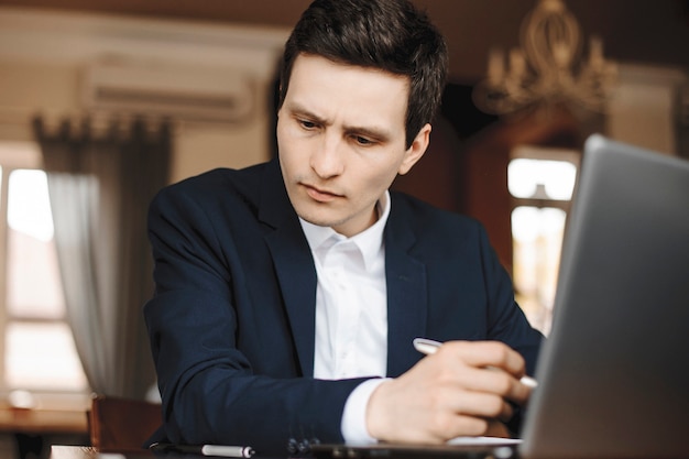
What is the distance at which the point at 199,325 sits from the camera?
1.25 meters

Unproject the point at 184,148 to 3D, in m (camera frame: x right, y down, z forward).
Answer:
(-1.25, -0.64, 6.91)

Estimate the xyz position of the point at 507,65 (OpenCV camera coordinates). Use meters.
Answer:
(1.27, -1.27, 6.86)

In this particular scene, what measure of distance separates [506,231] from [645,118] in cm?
151

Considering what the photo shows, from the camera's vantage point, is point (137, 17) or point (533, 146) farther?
point (533, 146)

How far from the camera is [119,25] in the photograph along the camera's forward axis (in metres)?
6.61

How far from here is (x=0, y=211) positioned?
270 inches

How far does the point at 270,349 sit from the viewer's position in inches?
56.7

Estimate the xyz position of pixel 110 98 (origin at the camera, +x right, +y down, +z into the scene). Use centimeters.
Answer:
(-176, -99, 667)

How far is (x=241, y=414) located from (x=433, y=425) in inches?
10.3

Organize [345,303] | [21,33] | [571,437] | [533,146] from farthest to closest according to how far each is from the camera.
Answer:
[533,146]
[21,33]
[345,303]
[571,437]

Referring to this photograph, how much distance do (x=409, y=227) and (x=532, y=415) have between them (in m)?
1.02

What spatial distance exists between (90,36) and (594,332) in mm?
6452

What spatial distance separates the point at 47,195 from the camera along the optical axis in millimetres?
6910

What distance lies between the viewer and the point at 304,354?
142cm

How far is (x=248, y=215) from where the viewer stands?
1538 mm

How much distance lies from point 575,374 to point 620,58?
22.5 feet

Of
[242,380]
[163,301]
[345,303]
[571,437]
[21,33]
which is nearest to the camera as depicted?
[571,437]

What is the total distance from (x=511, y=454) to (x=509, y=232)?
23.6ft

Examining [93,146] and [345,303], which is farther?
[93,146]

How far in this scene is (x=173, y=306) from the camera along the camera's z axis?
1.29 meters

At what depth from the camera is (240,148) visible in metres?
6.93
